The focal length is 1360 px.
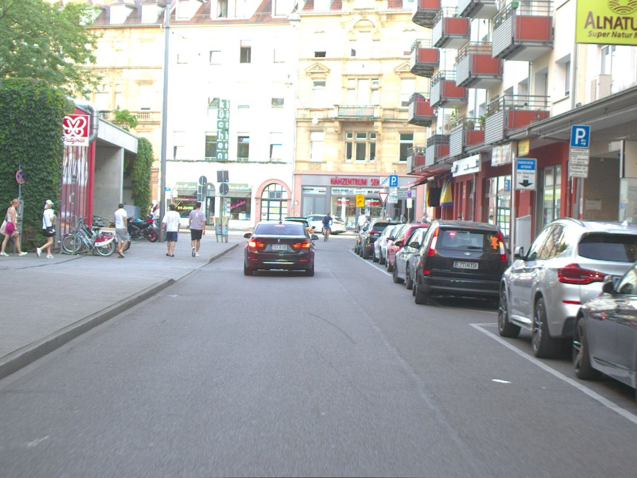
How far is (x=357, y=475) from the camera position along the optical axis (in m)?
8.21

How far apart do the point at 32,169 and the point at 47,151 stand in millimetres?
722

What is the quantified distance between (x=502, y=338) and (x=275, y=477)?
1104 cm

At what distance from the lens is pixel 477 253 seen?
80.9ft

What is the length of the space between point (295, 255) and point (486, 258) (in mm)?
9917

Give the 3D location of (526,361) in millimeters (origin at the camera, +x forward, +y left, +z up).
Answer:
(15827, -2409, -1406)

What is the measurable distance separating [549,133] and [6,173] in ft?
56.6

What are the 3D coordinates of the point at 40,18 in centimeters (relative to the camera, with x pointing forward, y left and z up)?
(5492, 1123, 885)

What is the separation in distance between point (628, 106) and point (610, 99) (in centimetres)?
444

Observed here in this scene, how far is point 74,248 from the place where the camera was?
4461cm

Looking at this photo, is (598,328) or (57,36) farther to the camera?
(57,36)

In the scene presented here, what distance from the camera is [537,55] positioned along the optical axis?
42.8 meters

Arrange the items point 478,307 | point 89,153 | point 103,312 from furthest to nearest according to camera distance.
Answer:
point 89,153
point 478,307
point 103,312

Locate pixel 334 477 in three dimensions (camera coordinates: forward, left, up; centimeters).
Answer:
(813, -9, -141)

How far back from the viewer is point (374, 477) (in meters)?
8.13

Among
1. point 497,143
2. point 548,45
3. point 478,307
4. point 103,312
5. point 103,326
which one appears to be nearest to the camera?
point 103,326

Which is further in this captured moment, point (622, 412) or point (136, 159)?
point (136, 159)

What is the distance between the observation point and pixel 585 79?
1501 inches

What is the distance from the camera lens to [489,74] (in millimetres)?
50825

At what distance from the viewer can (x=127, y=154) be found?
203ft

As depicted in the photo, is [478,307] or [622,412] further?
[478,307]

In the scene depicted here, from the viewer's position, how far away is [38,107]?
43229 mm

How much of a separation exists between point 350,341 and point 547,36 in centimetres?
2587
